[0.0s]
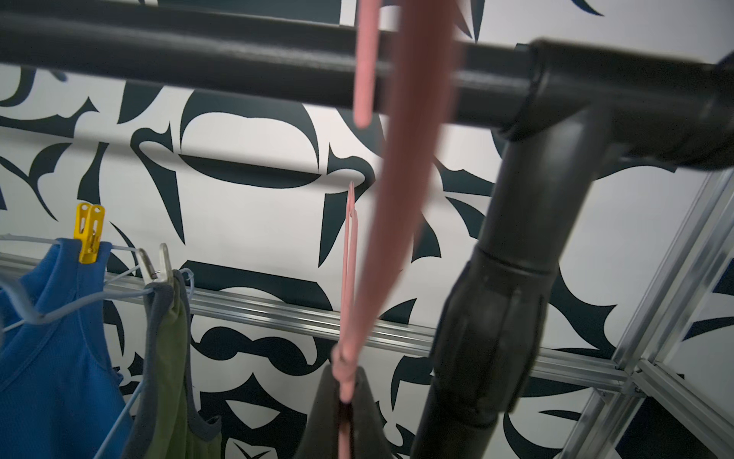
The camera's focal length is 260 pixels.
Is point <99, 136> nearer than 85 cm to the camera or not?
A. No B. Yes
B. Yes
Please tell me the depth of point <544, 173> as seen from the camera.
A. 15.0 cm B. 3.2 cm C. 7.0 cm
C. 7.0 cm
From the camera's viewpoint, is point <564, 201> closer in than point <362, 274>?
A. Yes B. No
A. Yes
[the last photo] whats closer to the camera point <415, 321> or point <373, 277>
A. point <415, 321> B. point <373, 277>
B. point <373, 277>
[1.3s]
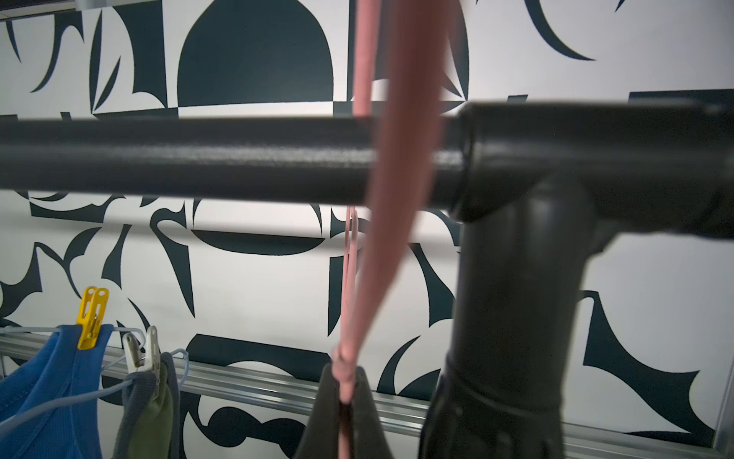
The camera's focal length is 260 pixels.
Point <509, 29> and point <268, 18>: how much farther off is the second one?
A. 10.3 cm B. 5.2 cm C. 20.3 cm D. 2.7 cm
B. 5.2 cm
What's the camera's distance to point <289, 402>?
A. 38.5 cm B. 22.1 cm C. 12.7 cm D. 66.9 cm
A. 38.5 cm
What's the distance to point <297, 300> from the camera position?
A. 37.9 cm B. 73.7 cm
A. 37.9 cm
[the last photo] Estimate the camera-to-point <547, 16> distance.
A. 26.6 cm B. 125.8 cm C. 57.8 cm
A. 26.6 cm
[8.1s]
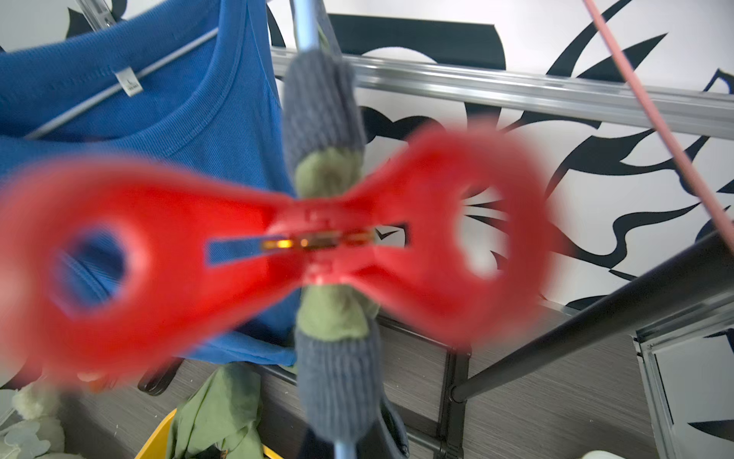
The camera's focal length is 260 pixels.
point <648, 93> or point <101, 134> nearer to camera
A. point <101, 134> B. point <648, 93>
A. point <101, 134>
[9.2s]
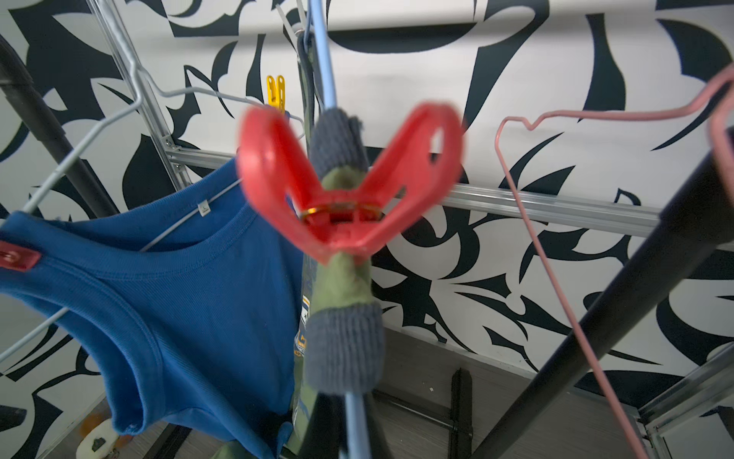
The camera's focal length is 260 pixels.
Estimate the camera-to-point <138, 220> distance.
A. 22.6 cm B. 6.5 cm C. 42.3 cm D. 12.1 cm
A. 22.6 cm
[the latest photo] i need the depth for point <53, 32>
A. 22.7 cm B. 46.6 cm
B. 46.6 cm
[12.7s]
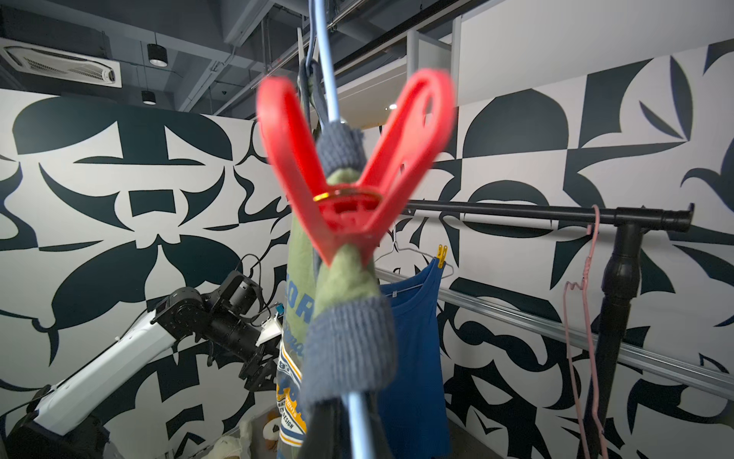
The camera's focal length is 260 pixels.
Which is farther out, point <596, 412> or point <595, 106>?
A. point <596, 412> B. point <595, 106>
B. point <595, 106>
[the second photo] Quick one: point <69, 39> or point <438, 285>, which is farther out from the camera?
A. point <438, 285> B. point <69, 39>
B. point <69, 39>
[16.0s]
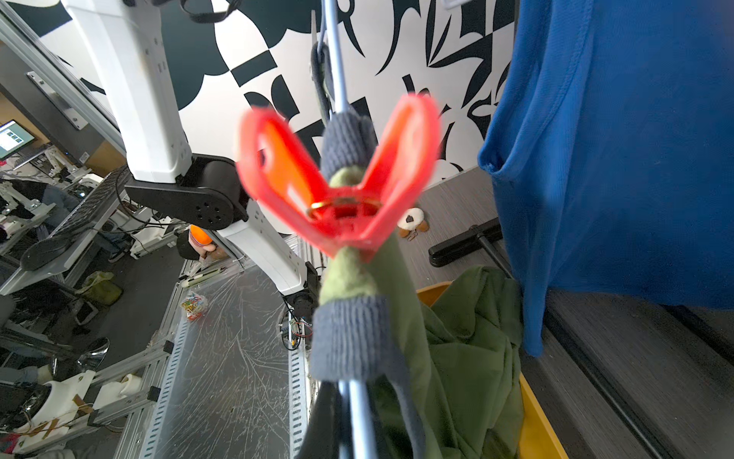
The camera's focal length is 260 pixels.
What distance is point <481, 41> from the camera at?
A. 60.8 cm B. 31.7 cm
A. 60.8 cm
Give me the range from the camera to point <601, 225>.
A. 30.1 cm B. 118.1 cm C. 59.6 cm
A. 30.1 cm
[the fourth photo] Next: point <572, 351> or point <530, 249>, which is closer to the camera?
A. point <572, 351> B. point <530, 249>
A. point <572, 351>
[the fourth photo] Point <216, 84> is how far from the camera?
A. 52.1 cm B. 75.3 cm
A. 52.1 cm
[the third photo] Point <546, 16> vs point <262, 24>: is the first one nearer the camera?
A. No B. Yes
A. No
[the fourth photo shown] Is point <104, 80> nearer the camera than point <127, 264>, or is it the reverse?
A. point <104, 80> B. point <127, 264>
B. point <127, 264>
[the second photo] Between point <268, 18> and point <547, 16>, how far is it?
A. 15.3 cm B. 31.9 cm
B. 31.9 cm
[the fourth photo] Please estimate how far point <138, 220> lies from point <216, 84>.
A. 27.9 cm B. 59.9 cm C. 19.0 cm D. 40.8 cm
D. 40.8 cm
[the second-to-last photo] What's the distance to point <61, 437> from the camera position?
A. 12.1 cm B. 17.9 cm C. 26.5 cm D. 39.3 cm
D. 39.3 cm
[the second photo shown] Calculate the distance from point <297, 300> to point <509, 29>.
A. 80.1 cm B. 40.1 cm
B. 40.1 cm
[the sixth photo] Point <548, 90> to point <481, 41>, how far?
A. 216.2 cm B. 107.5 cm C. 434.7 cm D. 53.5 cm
D. 53.5 cm
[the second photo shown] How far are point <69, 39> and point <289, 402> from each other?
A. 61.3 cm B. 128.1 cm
A. 61.3 cm
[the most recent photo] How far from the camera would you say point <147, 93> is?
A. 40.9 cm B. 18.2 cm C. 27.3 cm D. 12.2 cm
C. 27.3 cm
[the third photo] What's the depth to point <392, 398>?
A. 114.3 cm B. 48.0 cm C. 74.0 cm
B. 48.0 cm
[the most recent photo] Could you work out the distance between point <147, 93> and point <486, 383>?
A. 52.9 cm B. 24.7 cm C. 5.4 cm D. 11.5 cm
A. 52.9 cm
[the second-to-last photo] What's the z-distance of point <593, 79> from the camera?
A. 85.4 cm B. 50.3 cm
B. 50.3 cm
